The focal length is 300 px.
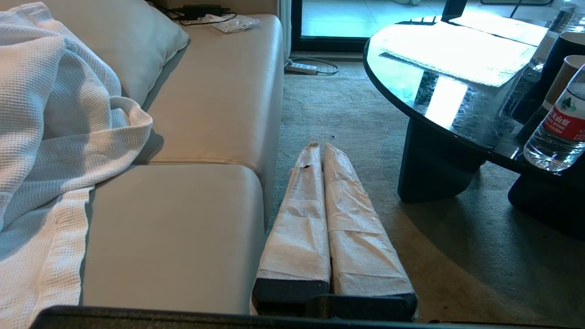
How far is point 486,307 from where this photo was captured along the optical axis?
761 mm

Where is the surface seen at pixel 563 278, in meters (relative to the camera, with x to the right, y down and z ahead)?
(0.749, 0.299, 0.820)

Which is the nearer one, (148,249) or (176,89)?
(148,249)

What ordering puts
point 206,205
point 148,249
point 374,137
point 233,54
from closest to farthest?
1. point 148,249
2. point 206,205
3. point 233,54
4. point 374,137

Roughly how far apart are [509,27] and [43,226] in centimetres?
134.0

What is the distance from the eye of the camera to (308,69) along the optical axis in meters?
1.77

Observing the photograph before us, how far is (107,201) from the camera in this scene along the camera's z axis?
1.409 ft

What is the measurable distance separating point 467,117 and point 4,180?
2.427 feet

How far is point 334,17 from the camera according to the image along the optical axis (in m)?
2.10

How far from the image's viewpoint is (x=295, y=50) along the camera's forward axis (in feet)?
6.62

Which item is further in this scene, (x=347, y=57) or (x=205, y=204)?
(x=347, y=57)

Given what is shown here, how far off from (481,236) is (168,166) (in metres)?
0.93

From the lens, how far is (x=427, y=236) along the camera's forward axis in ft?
3.02

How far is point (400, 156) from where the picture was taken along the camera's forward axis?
3.912 feet

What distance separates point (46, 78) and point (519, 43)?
1.16m

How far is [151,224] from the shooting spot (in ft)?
1.32

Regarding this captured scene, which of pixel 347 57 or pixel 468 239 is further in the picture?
pixel 347 57

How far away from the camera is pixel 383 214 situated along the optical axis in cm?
98.2

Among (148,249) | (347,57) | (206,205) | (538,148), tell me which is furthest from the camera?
(347,57)

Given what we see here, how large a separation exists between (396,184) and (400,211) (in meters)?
0.12

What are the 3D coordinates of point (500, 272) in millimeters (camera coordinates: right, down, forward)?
(584, 285, 832)

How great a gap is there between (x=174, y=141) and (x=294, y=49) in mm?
1683

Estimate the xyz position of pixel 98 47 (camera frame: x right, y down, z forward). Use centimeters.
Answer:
(-35.1, -22.3, 52.7)
